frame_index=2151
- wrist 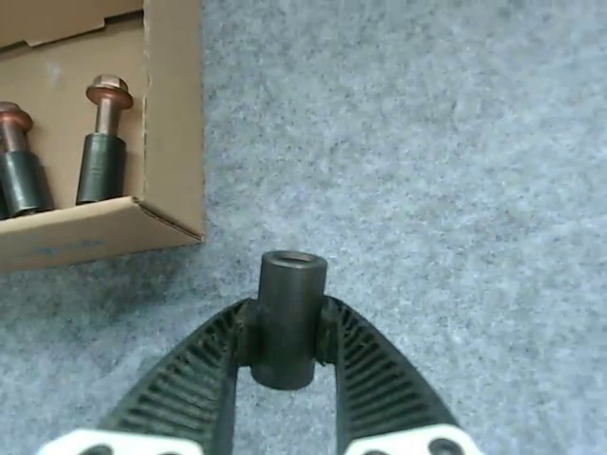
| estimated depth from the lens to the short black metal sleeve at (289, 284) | 11.5 centimeters |
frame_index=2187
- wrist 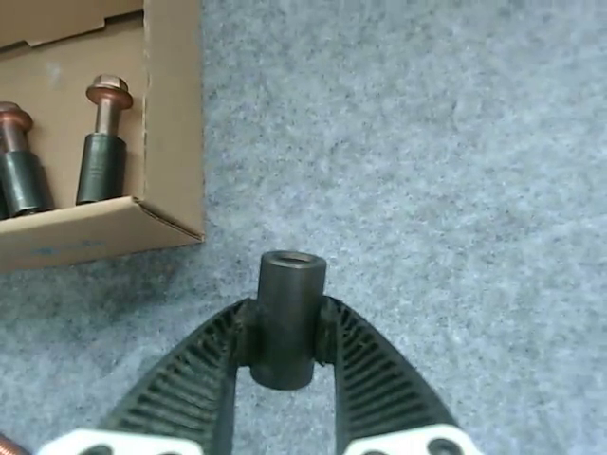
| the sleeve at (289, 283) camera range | 11.4 centimeters |
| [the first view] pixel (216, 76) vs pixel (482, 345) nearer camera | pixel (482, 345) |
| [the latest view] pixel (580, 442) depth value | 14.5 centimeters |
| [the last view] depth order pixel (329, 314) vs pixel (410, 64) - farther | pixel (410, 64) |
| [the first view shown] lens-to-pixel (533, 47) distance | 18.7 centimeters |
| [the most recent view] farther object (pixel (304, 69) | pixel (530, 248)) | pixel (304, 69) |
